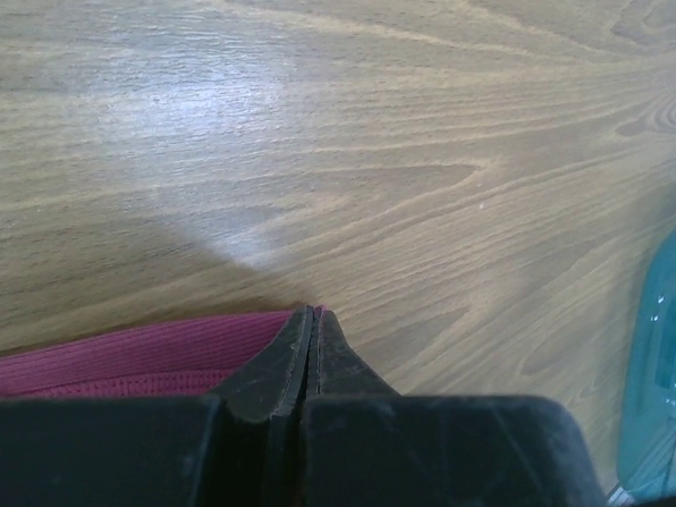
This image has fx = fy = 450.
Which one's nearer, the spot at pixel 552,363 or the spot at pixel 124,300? spot at pixel 124,300
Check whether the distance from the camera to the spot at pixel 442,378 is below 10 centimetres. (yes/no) No
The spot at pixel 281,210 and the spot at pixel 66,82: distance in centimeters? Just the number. 7.0
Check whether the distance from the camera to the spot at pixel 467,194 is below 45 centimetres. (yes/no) Yes
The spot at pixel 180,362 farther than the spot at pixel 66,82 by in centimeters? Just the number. 3.1
